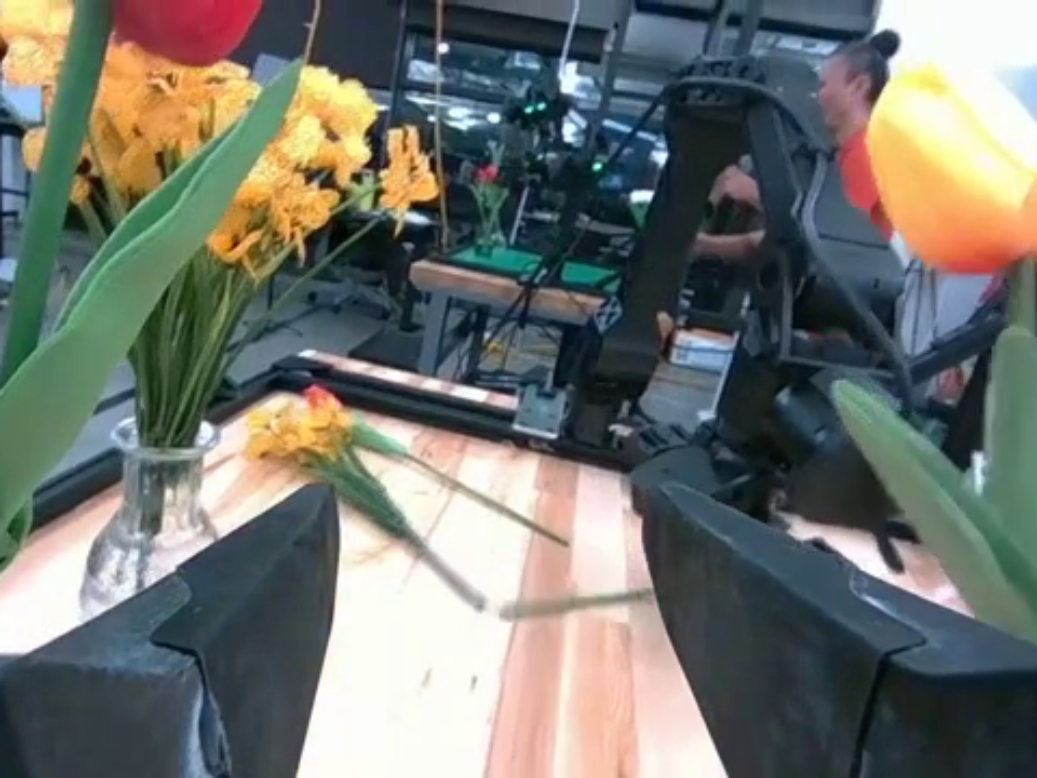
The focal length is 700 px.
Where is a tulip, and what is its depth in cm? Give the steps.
Position in the image: (955, 139)
Endpoints: (932, 265), (972, 77)
Apparent size = sqrt((972 - 932)**2 + (265 - 77)**2) = 192 px
Physical size ~ 3.8 cm
Distance = focal length * physical size / apparent size = 700 * 3.8 / 192 = 13.9 cm
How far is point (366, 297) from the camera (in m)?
5.130
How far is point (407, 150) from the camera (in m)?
0.295
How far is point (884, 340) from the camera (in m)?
0.404
